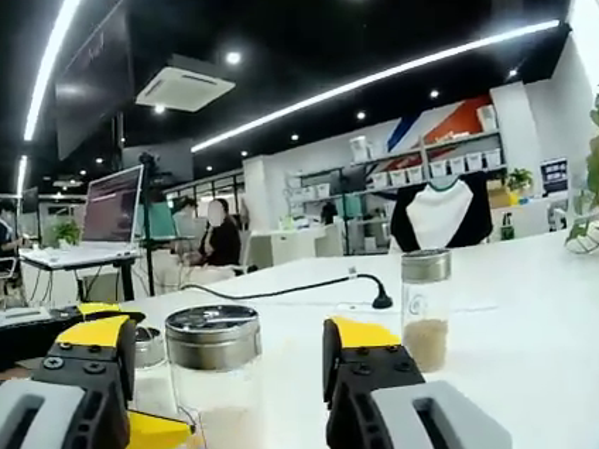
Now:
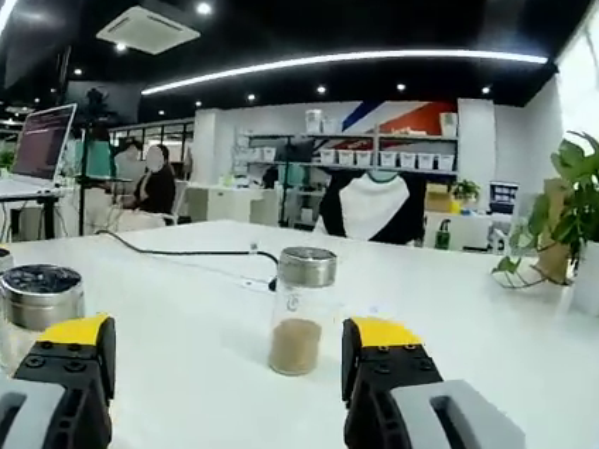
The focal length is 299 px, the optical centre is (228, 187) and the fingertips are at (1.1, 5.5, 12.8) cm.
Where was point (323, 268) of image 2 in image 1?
[442, 261]
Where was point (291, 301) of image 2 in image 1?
[413, 305]
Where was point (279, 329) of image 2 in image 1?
[407, 333]
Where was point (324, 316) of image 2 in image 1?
[448, 308]
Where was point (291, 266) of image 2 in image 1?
[412, 266]
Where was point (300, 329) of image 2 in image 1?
[428, 328]
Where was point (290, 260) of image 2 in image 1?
[410, 261]
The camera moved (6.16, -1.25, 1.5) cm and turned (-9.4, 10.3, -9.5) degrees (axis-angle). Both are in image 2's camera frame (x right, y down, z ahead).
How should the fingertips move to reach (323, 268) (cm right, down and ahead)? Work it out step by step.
Same point in image 1: (442, 261)
Lens distortion: too large to triangulate
Estimated depth ≈ 24.8 cm
Right of the camera ≈ 8.4 cm
Down from the camera ≈ 7.2 cm
Offset = (right, down, depth) − fingertips = (8.4, 7.2, 24.8) − (1.1, 5.5, 12.8) = (7.3, 1.7, 12.0) cm
Is that point where the fingertips would close? no
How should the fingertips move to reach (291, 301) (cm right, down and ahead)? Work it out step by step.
Same point in image 1: (413, 305)
Lens distortion: too large to triangulate
Estimated depth ≈ 25.5 cm
Right of the camera ≈ 5.8 cm
Down from the camera ≈ 10.4 cm
Offset = (right, down, depth) − fingertips = (5.8, 10.4, 25.5) − (1.1, 5.5, 12.8) = (4.7, 4.9, 12.7) cm
Is that point where the fingertips would close? no
